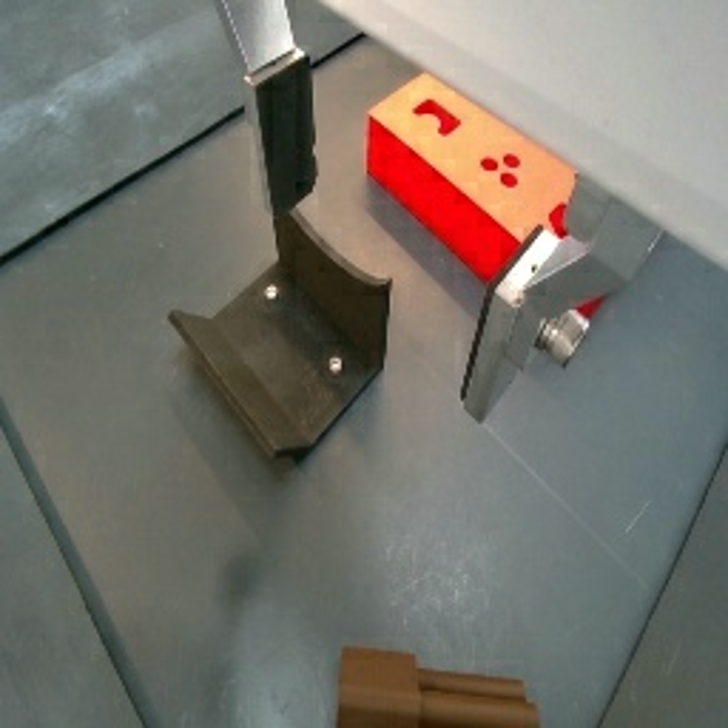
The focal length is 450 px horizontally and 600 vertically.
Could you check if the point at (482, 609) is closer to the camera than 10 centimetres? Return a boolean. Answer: False
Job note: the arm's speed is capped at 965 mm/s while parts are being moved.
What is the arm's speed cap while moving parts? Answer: 965 mm/s
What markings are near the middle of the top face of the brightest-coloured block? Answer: Three red round spots
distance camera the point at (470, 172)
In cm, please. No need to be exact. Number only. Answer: 37
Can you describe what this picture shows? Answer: A gripper is above a flat surface holding a dark angled bracket, a red block with a lighter orange top, and a brown part at the bottom edge.
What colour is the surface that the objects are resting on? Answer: Grey
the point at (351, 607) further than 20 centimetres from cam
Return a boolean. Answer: True
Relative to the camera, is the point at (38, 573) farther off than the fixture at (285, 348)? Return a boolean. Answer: False
